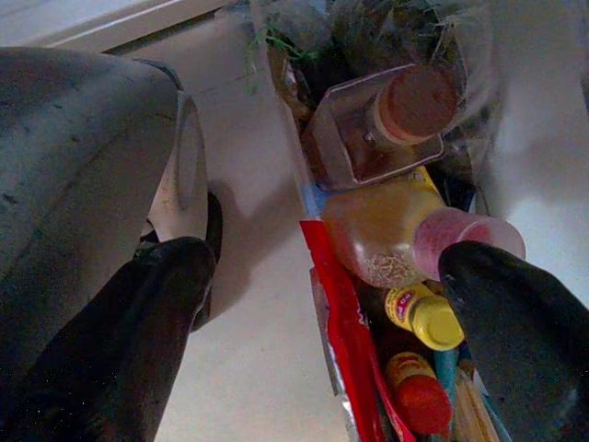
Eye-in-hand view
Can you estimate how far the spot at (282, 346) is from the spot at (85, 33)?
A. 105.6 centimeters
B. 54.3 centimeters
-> B
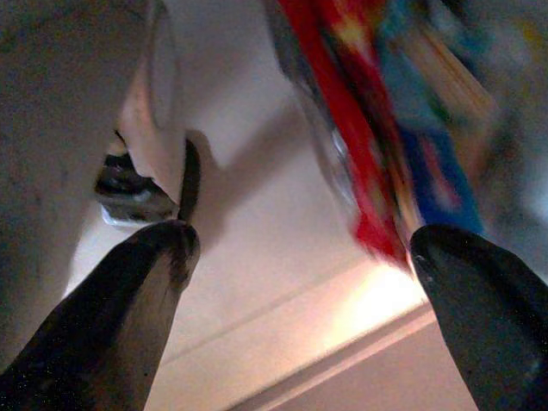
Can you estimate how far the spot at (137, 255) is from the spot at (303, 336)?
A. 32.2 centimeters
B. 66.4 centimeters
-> B
